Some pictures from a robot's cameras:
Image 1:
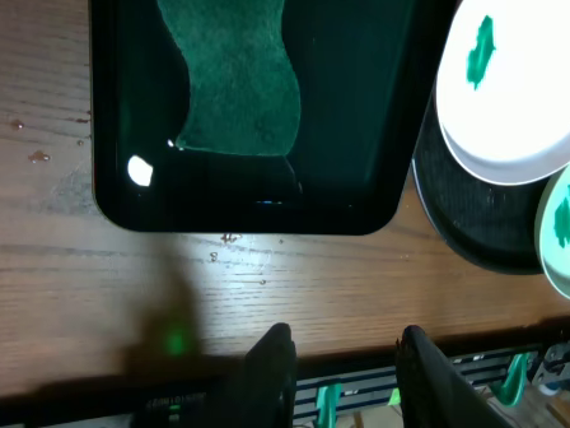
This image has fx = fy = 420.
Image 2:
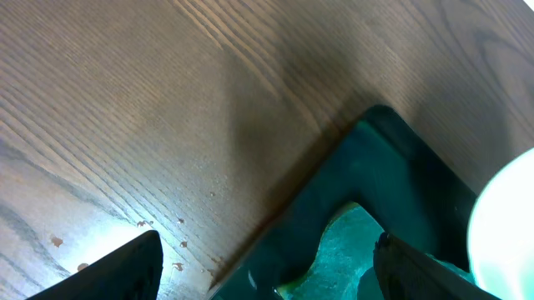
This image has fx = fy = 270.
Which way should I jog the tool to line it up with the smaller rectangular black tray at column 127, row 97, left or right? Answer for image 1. Left.
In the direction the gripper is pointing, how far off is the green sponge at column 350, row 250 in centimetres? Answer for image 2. 11.6 centimeters.
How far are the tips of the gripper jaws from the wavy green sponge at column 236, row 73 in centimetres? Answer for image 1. 17.8 centimeters.
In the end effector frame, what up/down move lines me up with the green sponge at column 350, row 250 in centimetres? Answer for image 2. 12.4 centimeters down.
